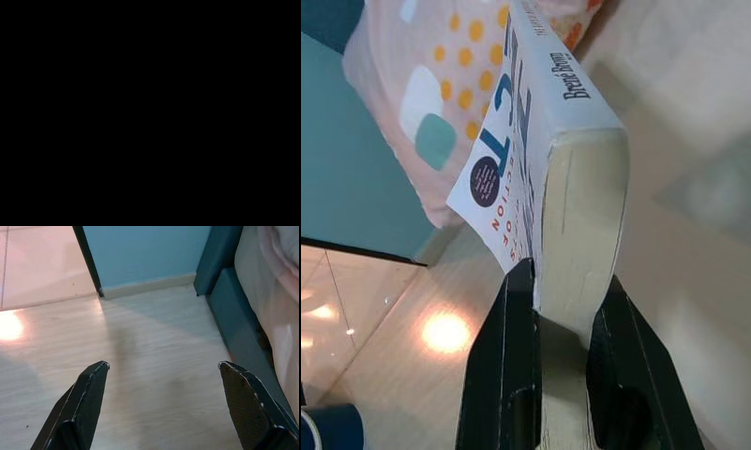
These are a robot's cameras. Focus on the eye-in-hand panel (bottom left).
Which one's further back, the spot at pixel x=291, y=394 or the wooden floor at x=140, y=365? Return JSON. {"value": "wooden floor at x=140, y=365"}
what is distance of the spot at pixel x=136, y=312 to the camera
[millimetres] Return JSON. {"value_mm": 867}
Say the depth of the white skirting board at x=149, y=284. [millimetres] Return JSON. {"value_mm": 834}
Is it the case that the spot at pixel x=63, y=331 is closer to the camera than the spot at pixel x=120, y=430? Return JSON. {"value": false}
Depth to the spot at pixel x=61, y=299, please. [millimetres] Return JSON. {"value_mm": 905}
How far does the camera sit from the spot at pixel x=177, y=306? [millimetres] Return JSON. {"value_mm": 877}
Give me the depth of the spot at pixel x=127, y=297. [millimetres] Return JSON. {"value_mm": 886}
